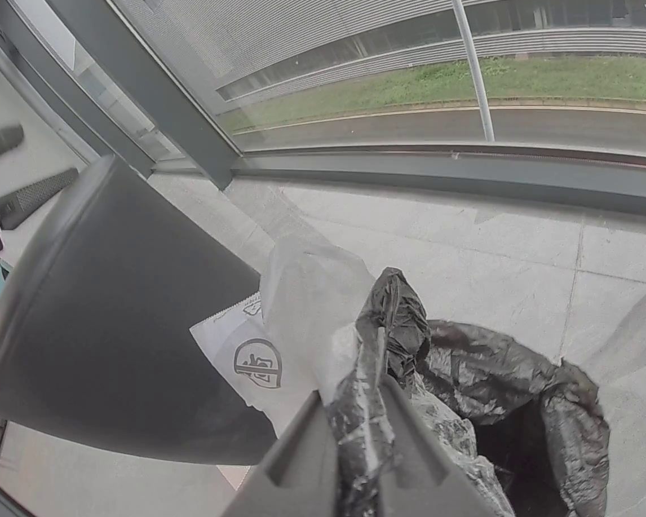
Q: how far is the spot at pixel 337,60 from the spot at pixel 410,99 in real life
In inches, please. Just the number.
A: 6.8
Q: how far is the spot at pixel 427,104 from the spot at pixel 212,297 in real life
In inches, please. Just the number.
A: 19.9
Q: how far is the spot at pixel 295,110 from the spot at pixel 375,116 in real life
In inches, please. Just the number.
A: 9.5
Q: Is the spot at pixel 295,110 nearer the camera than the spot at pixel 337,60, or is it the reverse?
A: spot at pixel 337,60
